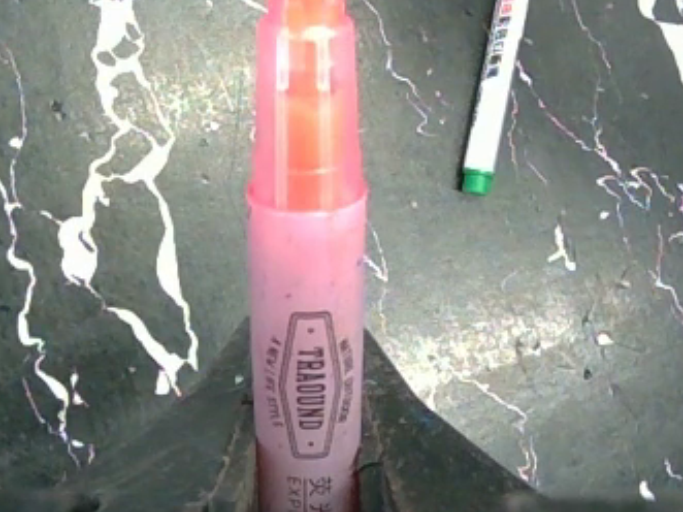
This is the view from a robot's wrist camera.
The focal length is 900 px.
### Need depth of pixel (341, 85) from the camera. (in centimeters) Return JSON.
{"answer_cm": 7.6}

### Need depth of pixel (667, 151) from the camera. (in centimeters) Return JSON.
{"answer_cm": 31.5}

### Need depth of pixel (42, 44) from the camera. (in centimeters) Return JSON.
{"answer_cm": 27.3}

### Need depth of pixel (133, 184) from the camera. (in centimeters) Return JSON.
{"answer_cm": 27.9}

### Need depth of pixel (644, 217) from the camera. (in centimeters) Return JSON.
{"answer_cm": 31.4}

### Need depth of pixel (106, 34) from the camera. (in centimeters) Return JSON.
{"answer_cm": 27.7}

